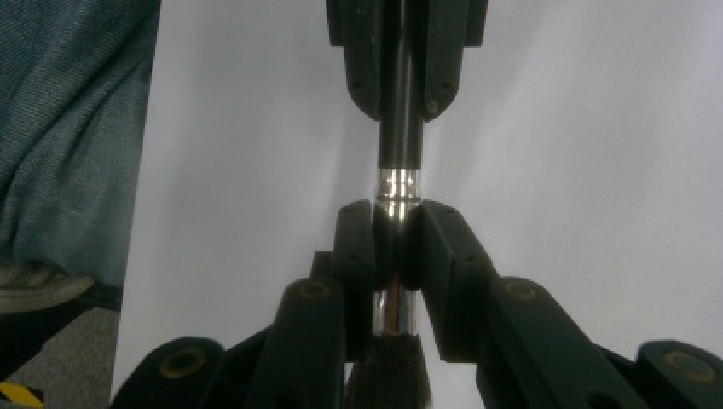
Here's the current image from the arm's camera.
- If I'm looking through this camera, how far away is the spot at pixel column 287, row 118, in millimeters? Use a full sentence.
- The spot at pixel column 287, row 118 lies at roughly 143 mm from the camera.
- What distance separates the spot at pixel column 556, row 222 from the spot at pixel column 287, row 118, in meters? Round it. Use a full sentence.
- The distance of the spot at pixel column 556, row 222 from the spot at pixel column 287, row 118 is about 0.11 m.
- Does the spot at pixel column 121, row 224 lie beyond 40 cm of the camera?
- no
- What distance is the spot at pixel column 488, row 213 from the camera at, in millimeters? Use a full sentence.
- Looking through the camera, the spot at pixel column 488, row 213 is about 145 mm away.
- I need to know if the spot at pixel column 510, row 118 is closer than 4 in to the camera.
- no
